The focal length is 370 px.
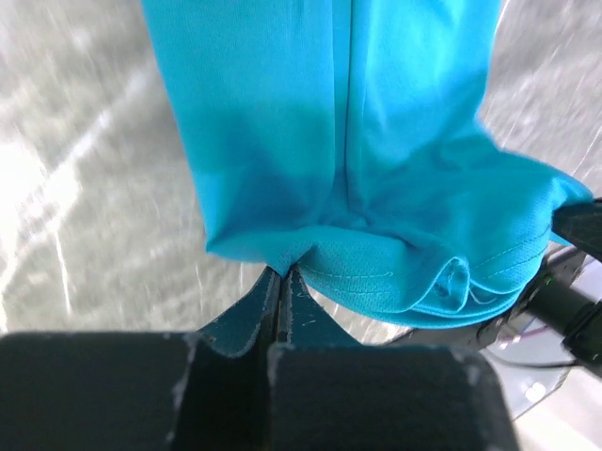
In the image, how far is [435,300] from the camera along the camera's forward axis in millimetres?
157

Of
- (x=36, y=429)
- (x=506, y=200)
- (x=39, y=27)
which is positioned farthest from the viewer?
(x=506, y=200)

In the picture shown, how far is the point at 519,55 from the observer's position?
280 mm

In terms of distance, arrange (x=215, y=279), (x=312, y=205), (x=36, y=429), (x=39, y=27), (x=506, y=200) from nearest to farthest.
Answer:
(x=36, y=429)
(x=39, y=27)
(x=506, y=200)
(x=312, y=205)
(x=215, y=279)

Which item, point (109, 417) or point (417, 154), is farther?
point (417, 154)

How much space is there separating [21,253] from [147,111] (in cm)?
9.5

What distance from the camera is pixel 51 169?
171 mm

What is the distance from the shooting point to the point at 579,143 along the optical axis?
1.261ft

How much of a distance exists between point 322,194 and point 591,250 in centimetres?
14.5

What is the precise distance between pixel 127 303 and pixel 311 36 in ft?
0.61

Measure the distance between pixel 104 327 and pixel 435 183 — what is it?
22.6 centimetres

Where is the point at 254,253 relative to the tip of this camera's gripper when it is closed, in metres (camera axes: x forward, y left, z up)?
(0.052, 0.019, 0.004)

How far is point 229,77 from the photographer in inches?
7.12

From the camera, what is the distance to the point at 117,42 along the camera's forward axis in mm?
159

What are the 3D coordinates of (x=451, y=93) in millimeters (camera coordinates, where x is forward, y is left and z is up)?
(252, -104, 93)

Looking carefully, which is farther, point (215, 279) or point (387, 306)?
point (215, 279)

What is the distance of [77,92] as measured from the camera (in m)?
0.16

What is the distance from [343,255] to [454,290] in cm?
5.0

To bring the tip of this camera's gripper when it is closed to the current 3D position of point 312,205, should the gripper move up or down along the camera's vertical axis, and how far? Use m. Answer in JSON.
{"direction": "up", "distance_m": 0.032}

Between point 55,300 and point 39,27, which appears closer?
point 39,27

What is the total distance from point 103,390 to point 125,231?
189mm

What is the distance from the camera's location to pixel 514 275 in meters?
0.17

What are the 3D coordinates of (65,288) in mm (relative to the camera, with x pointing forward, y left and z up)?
(202, 130, -34)

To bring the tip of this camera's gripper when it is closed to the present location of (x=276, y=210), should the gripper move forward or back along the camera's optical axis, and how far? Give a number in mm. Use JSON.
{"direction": "forward", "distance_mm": 69}

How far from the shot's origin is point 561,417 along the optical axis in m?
0.94

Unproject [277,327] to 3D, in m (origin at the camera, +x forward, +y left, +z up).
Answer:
(0.088, 0.005, -0.024)

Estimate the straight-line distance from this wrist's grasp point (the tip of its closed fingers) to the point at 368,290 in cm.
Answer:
3.5
